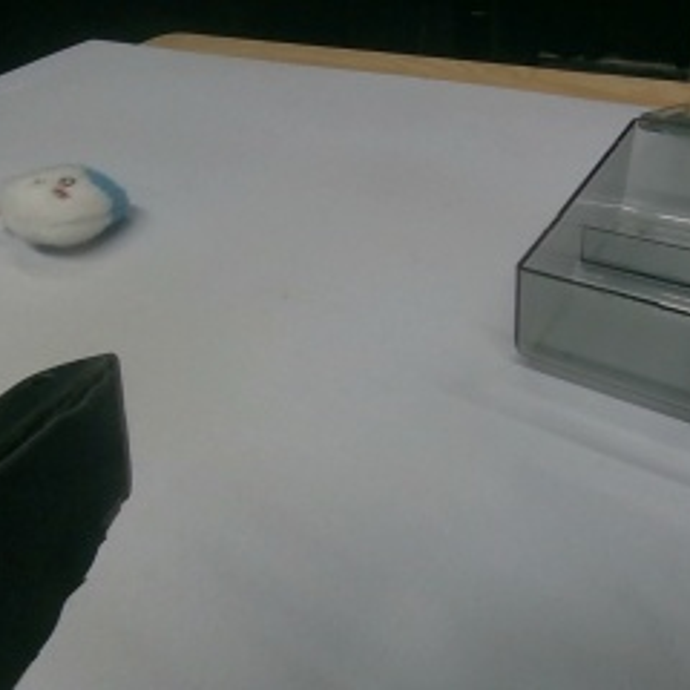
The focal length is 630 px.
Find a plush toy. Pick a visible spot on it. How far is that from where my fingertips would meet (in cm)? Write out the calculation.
Where the fingertips would meet: pixel (416, 381), depth ≈ 11.2 cm
Plush toy: pixel (58, 202), depth ≈ 30.1 cm
Forward = object depth − fingertip depth = 30.1 − 11.2 = 18.9 cm
Right of the fingertips ≈ -15.8 cm
Down from the fingertips ≈ -7.5 cm
Straight-line distance = √(forward² + right² + down²) = √(18.9² + (-15.8)² + (-7.5)²) = 25.8 cm
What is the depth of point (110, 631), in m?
0.167
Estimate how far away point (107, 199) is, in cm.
31.4
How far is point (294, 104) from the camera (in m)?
0.438
